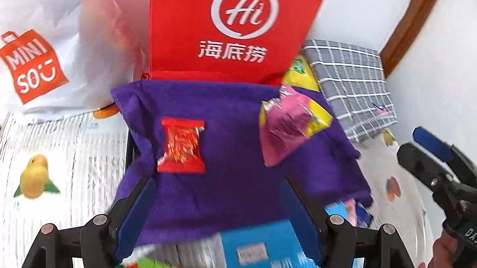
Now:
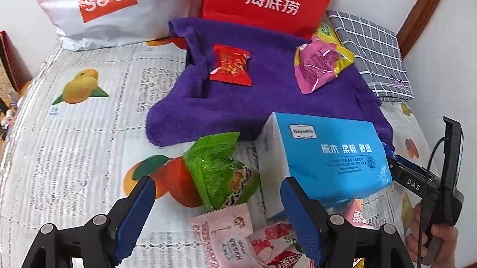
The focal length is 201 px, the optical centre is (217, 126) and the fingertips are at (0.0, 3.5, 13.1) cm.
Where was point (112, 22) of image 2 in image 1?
[49, 103]
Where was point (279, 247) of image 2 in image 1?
out of view
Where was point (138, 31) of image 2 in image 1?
[80, 106]
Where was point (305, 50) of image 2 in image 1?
[271, 111]
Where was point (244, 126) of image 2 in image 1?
[195, 232]
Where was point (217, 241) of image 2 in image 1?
out of view
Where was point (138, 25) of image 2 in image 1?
[77, 101]
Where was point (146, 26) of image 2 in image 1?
[87, 100]
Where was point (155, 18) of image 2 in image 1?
[93, 91]
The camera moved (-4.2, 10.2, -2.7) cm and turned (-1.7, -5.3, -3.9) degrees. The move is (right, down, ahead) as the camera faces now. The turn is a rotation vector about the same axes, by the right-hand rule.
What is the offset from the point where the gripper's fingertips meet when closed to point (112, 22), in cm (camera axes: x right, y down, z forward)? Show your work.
In image 1: (49, 103)
Lens distortion: too large to triangulate
Depth ~ 23.7 cm
Right of the camera ~ -15.5 cm
Down from the camera ~ -15.4 cm
From the fingertips = (right, down, depth) - fingertips = (-15.5, -15.4, 23.7) - (0.0, 3.5, 13.1) = (-15.5, -18.9, 10.6) cm
Between the fingers? no
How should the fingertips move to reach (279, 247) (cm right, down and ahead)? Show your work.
In image 1: out of view, so can't triangulate
Depth ~ 14.6 cm
Right of the camera ~ 5.4 cm
Down from the camera ~ 10.5 cm
From the fingertips = (right, down, depth) - fingertips = (5.4, 10.5, 14.6) - (0.0, 3.5, 13.1) = (5.4, 7.0, 1.5) cm
Between the fingers? no
